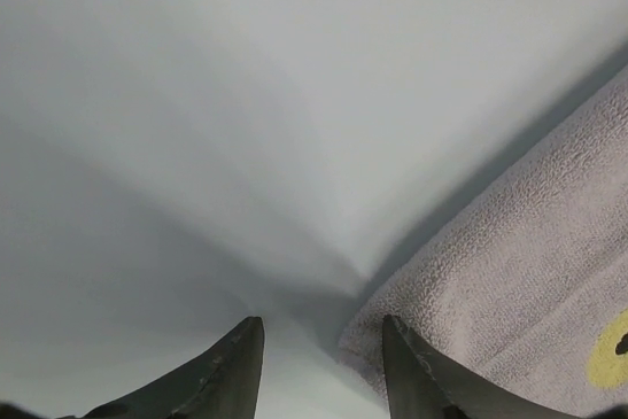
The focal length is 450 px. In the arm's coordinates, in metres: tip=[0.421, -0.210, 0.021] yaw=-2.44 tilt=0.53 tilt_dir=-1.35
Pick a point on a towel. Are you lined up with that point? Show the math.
Towel: at (550, 288)
Where the gripper would land: (314, 316)
Offset right in the picture ≈ 0.099 m
Offset up in the picture ≈ -0.002 m
Picture right, in the arm's axes = (cos(yaw), sin(yaw)) = (cos(-2.44), sin(-2.44)) = (-0.764, -0.645)
Picture up, in the arm's axes = (-sin(yaw), cos(yaw)) = (0.645, -0.764)
Move = offset right * picture right + offset up * picture up = 0.099 * (-0.764, -0.645) + (-0.002) * (0.645, -0.764) = (-0.077, -0.062) m
New position = tip + move = (0.421, -0.210) + (-0.077, -0.062) = (0.344, -0.272) m
Distance to move = sqrt((-0.077)^2 + (-0.062)^2) = 0.099 m
Lined up (within 0.02 m)? 0.099 >= 0.02, so no
